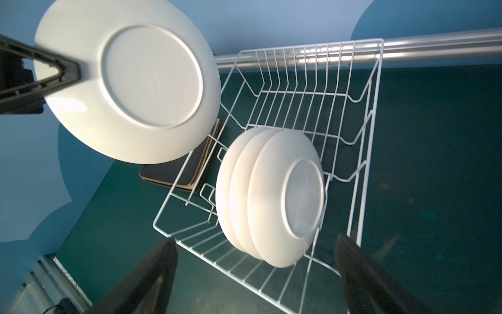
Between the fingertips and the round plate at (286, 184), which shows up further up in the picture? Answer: the round plate at (286, 184)
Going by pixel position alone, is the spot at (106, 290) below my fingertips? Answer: yep
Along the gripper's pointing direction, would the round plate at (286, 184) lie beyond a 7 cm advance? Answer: yep
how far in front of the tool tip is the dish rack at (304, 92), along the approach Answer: around 42.2 cm
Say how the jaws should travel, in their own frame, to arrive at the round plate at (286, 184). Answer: right 4.7 cm, then down 6.6 cm, then forward 13.6 cm
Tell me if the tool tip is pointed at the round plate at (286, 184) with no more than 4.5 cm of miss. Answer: nope
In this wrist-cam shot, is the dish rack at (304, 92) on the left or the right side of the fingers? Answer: right
